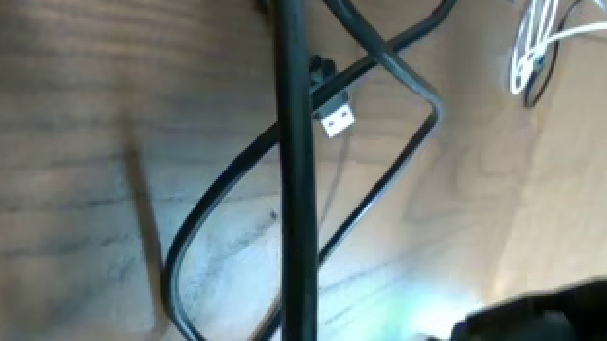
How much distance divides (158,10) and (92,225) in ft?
0.174

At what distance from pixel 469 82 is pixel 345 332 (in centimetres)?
19.7

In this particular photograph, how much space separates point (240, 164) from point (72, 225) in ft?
0.215

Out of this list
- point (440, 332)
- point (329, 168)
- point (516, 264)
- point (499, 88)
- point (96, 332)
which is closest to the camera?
point (96, 332)

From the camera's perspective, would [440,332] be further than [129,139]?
Yes

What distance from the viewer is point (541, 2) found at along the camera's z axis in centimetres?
60.3

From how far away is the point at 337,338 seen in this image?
352 mm

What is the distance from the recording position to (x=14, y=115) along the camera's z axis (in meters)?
0.124

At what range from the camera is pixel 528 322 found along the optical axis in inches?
5.18

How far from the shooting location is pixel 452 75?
39.8 cm

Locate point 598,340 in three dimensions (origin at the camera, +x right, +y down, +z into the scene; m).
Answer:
(0.066, 0.038, 0.138)

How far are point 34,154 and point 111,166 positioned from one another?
23 millimetres

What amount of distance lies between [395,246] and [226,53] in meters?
0.250

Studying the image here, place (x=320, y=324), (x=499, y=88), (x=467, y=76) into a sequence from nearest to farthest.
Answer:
(x=320, y=324) < (x=467, y=76) < (x=499, y=88)

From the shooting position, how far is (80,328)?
0.516ft

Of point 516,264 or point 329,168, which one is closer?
point 329,168

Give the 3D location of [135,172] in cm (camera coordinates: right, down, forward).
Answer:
(-4.3, 0.1, 16.1)

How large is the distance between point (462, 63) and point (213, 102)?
269 mm

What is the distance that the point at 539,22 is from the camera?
0.621m

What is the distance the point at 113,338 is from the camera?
0.171 m

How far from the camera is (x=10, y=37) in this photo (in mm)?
119

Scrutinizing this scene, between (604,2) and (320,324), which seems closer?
(320,324)

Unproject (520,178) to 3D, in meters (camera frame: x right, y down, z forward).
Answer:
(0.294, 0.012, 0.863)
